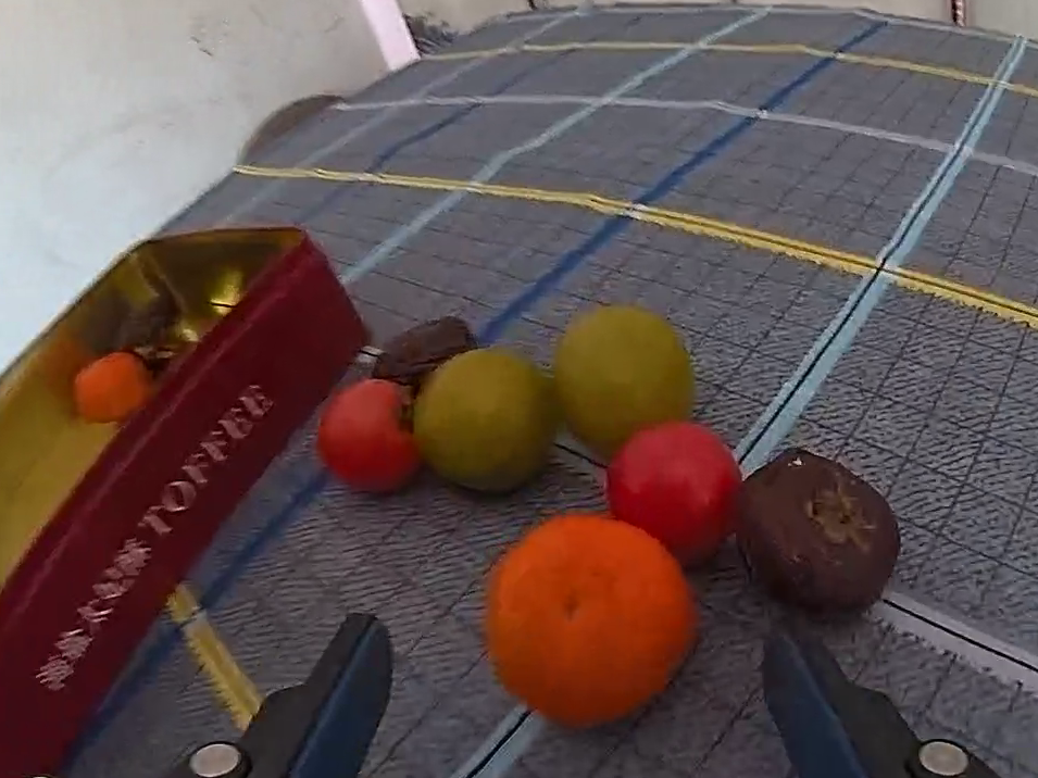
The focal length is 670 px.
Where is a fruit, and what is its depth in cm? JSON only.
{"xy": [588, 617], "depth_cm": 11.3}
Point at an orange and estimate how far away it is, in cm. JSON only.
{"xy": [111, 387], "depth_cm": 24.6}
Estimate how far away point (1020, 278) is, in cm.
17.9
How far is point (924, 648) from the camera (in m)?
0.120
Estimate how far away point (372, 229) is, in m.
0.315
